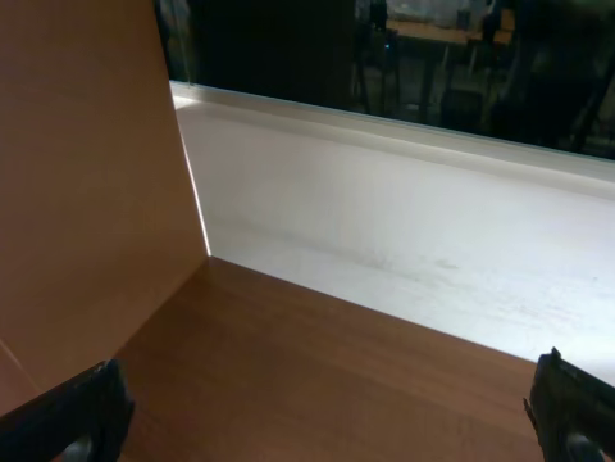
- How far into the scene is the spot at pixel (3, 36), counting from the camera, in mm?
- 478 mm.
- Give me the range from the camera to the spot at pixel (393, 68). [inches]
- 24.7 in.
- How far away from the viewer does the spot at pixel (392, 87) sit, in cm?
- 64.2 cm.
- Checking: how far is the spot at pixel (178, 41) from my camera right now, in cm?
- 74.6 cm.
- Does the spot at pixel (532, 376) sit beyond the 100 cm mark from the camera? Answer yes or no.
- No.
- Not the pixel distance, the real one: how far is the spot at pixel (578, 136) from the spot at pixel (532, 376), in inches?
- 16.7 in.
